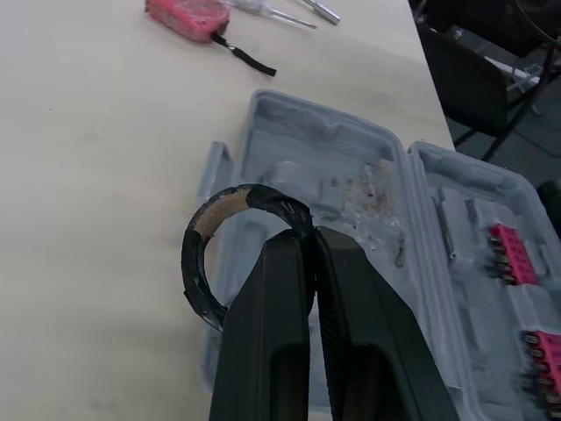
Compare the depth of the spot at pixel x=283, y=259 and the spot at pixel x=215, y=267. Which is farther? Use a full sentence.
Comparing how far the spot at pixel x=283, y=259 and the spot at pixel x=215, y=267 are from the camera, the farther is the spot at pixel x=215, y=267.
Now find how far the spot at pixel x=304, y=153 is from the tape roll at x=271, y=199. Report lengths in meters. Roughly is fine. Use a full sentence.
The segment joining the tape roll at x=271, y=199 and the spot at pixel x=304, y=153 has a length of 0.16 metres.
How far is the spot at pixel x=439, y=296 to the spot at pixel x=221, y=276? Report lengths in meters. Roughly is fine. Use a full sentence.
A straight line from the spot at pixel x=439, y=296 to the spot at pixel x=221, y=276 would be 0.13 metres long.
how far is it the spot at pixel x=215, y=267 to the spot at pixel x=332, y=302
Report lengths in meters. Roughly is fine. Use a full sentence.
Taking depth into account, the spot at pixel x=215, y=267 and the spot at pixel x=332, y=302 are 0.11 metres apart.
